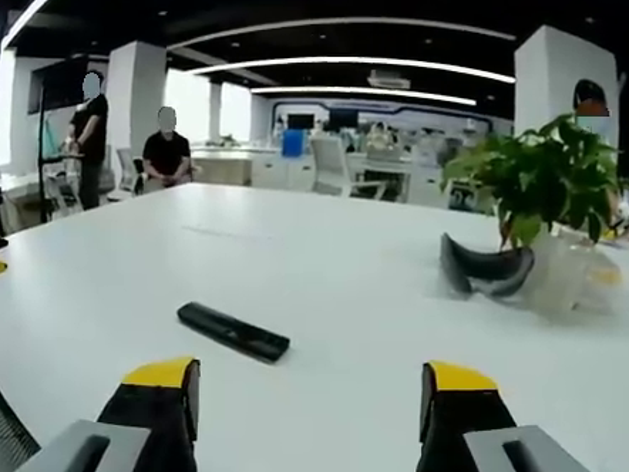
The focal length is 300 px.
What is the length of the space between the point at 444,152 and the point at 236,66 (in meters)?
3.390

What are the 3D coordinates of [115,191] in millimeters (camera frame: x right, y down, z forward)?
(-2007, -427, 2544)

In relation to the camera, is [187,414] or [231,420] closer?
[187,414]

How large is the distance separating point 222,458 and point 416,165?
2.674m

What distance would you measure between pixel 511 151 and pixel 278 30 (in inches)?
145.17

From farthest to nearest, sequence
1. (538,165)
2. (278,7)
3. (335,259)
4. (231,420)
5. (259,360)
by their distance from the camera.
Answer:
(278,7)
(335,259)
(538,165)
(259,360)
(231,420)

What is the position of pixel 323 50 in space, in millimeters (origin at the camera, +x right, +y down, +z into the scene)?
(149, -2657, 3726)

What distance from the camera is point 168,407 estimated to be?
0.247 ft

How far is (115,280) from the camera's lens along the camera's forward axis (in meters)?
0.415

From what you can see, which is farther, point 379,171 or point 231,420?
point 379,171

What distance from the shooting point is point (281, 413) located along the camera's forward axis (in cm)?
23.5

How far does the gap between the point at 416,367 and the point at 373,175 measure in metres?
2.562

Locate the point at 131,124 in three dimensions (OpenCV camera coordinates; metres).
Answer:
(-2.148, -1.287, 2.882)

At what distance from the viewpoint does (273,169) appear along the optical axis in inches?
107.86

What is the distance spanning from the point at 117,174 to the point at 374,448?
11.457ft

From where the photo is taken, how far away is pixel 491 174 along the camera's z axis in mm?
474

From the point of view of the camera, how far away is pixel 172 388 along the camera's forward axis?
0.278 ft

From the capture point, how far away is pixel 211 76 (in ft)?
14.176

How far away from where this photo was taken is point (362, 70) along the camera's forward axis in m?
4.357

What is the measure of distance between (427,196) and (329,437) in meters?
2.560

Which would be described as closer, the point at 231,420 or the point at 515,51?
the point at 231,420

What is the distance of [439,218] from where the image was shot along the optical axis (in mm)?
930

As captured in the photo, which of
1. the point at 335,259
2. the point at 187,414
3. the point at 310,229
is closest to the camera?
the point at 187,414
